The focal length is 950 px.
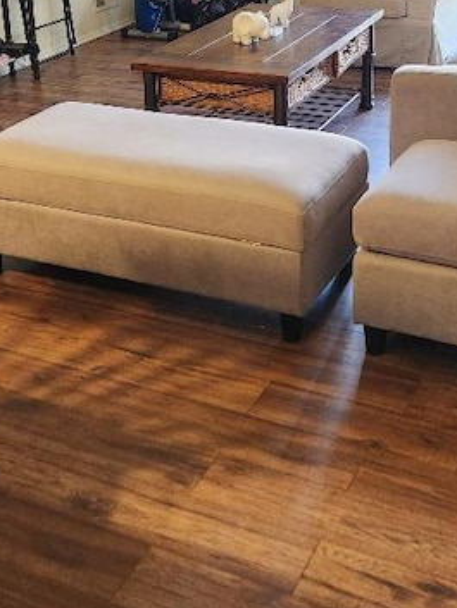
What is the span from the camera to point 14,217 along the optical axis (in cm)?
282

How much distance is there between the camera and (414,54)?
481 cm

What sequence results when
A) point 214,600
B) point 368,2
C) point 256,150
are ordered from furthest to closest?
point 368,2
point 256,150
point 214,600

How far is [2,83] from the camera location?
16.6ft

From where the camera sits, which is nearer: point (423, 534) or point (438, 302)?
point (423, 534)

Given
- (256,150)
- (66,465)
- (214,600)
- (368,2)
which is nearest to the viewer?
(214,600)

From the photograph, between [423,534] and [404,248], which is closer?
[423,534]

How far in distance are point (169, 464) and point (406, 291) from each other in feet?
2.36

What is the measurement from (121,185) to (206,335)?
0.48 m

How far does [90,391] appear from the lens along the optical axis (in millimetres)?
2435

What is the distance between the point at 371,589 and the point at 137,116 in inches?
66.0

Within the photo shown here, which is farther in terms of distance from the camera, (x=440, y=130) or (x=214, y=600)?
(x=440, y=130)

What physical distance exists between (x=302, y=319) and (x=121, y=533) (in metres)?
0.84

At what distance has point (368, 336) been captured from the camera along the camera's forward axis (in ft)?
8.36

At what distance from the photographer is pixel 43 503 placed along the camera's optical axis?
6.78 feet

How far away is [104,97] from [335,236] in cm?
248

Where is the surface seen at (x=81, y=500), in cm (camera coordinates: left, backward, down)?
(31, -207, 41)

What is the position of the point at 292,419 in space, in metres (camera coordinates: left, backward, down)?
(-0.15, -2.31, 0.26)

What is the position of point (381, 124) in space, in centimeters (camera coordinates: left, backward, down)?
(-69, -423, -81)

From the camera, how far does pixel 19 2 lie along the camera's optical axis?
17.1ft

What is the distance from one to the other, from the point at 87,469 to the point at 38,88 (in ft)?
10.6

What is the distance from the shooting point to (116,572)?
1.90m

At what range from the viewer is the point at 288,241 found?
2.45m
